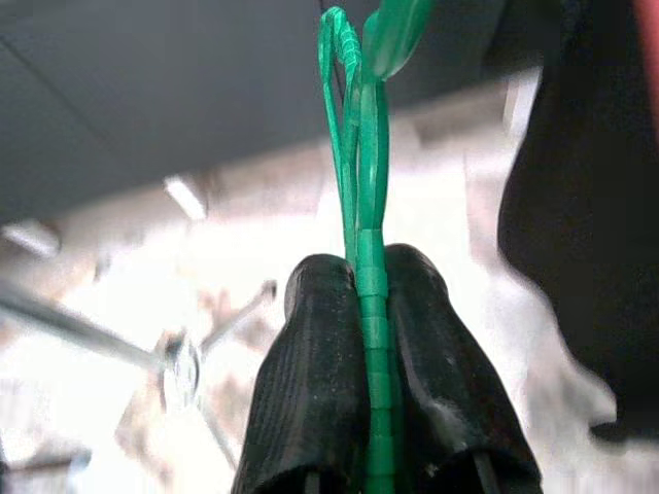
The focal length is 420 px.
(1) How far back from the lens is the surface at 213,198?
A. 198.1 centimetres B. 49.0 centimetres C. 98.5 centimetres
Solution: C
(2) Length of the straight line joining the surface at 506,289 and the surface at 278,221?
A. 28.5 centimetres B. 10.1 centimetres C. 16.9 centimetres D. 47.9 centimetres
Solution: D
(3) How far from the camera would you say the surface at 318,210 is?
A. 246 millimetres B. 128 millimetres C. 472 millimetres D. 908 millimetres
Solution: D
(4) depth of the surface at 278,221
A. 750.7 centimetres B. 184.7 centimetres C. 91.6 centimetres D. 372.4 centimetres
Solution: C
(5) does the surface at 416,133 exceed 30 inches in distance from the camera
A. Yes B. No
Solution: A
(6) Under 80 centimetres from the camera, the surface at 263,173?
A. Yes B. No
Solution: B
